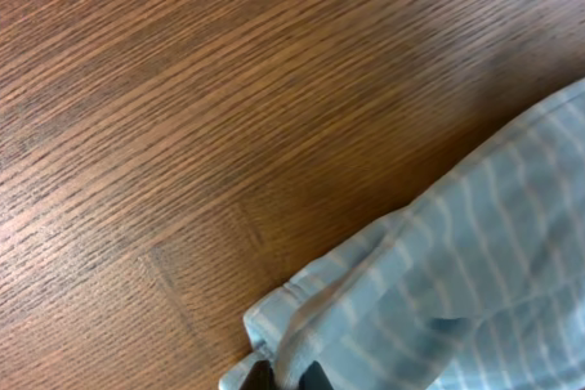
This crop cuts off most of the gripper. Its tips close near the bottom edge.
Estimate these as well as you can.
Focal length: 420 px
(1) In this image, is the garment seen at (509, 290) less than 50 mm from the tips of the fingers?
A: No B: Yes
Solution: A
